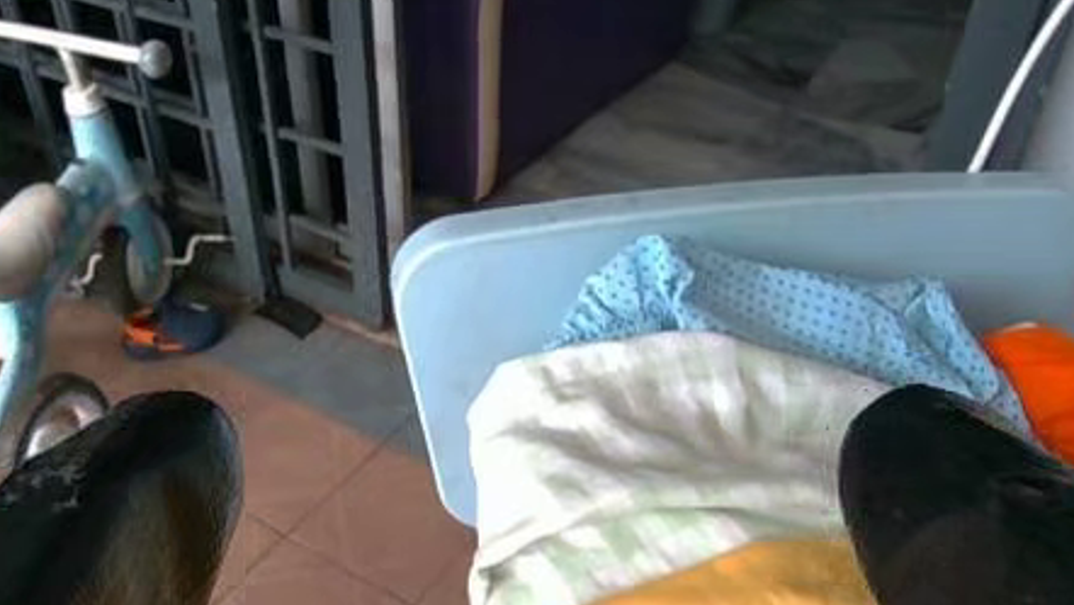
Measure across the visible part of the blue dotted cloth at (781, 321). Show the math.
Physical size ≈ 19.6 cm
Edges: (584, 287), (986, 357)
Size in the image = √((986 − 584)² + (357 − 287)²) = 408 px
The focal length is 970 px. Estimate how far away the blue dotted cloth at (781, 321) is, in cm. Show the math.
Distance = focal length × physical size / size in the image = 970 × 19.6 / 408 = 46.6 cm
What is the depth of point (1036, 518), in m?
0.071
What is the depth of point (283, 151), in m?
1.288
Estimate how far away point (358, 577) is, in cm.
107.4
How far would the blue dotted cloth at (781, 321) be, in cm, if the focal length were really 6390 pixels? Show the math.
Distance = focal length × physical size / size in the image = 6390 × 19.6 / 408 = 307.0 cm
